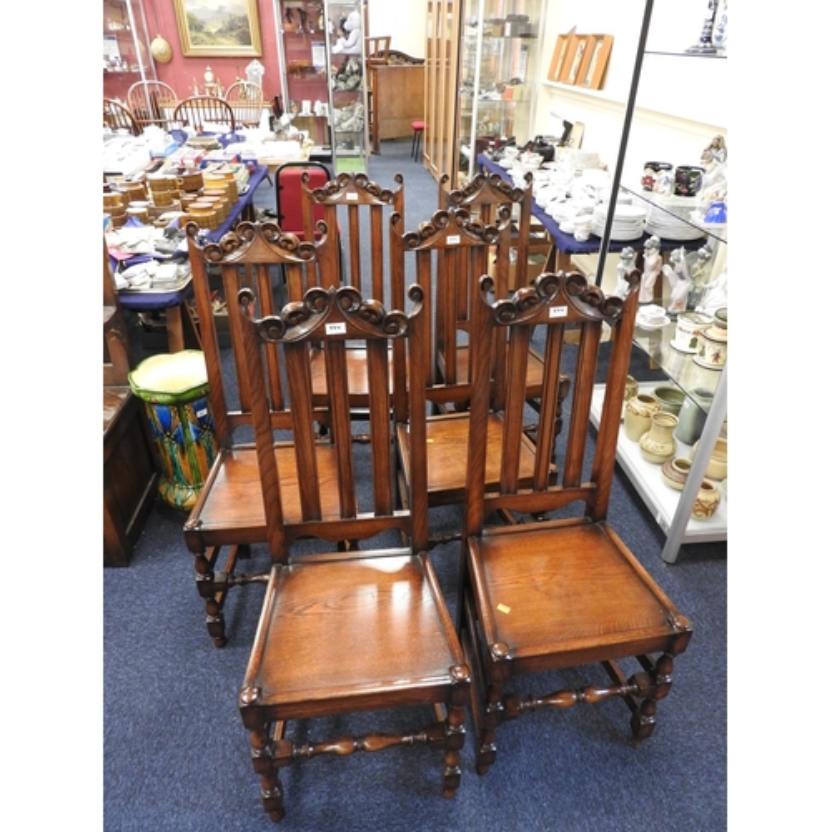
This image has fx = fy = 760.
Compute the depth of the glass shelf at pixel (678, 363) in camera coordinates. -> The depth is 2.20 metres.
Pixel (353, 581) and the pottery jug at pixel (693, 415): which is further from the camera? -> I'd go with the pottery jug at pixel (693, 415).
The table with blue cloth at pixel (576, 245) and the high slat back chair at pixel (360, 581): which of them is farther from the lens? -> Farther: the table with blue cloth
